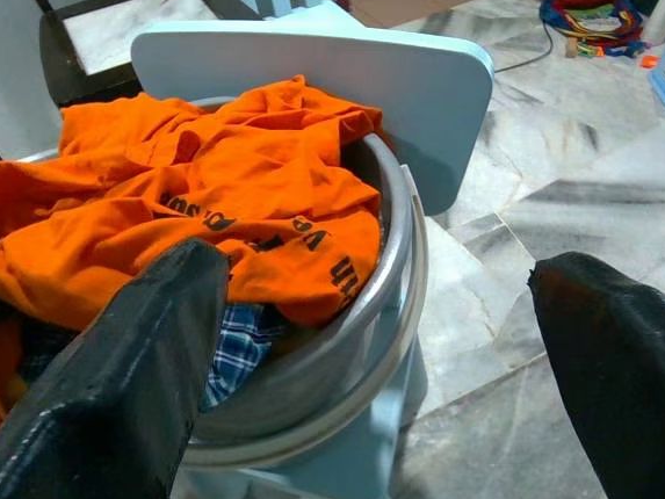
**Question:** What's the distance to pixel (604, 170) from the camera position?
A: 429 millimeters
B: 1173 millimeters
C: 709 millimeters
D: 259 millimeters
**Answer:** B: 1173 millimeters

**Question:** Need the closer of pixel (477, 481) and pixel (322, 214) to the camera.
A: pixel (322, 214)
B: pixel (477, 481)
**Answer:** A: pixel (322, 214)

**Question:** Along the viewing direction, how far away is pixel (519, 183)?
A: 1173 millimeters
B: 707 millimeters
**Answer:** A: 1173 millimeters

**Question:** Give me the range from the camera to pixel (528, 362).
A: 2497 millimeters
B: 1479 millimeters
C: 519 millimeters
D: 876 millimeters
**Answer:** D: 876 millimeters

